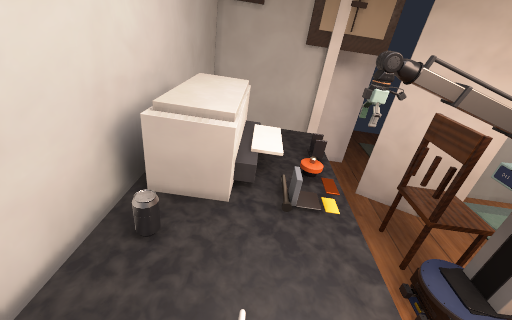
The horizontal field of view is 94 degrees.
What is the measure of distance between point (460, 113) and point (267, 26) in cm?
176.2

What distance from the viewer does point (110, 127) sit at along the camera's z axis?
2.593 feet

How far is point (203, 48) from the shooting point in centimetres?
181.1

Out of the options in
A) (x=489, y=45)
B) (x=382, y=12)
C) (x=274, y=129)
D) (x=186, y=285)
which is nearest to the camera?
(x=186, y=285)

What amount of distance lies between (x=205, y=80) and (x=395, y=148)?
196.9cm

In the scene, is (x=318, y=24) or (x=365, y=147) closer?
(x=318, y=24)

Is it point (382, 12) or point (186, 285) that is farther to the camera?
point (382, 12)

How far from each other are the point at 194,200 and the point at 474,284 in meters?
1.738

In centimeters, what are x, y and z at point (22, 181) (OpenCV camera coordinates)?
(-49.8, 4.6, 50.9)

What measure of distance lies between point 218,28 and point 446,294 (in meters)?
2.539

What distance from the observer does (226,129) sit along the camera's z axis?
697 mm

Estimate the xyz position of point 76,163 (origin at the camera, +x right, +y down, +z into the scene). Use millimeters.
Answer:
(-496, 10, 659)

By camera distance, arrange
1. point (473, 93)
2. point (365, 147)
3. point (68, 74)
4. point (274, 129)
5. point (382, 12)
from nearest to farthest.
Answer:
point (68, 74) < point (473, 93) < point (274, 129) < point (382, 12) < point (365, 147)

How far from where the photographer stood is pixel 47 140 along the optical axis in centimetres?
55.6

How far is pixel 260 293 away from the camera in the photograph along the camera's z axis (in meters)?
0.553

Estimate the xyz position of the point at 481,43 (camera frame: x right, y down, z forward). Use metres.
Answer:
(1.636, -0.845, 1.731)

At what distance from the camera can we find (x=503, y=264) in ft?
4.208

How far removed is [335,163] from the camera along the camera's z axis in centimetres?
317.8

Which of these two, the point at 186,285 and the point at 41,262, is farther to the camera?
the point at 41,262

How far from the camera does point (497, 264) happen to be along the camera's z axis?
51.65 inches

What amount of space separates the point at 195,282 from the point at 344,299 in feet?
1.165

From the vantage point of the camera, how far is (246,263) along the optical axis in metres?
0.618

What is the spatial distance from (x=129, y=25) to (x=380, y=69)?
2.943 feet
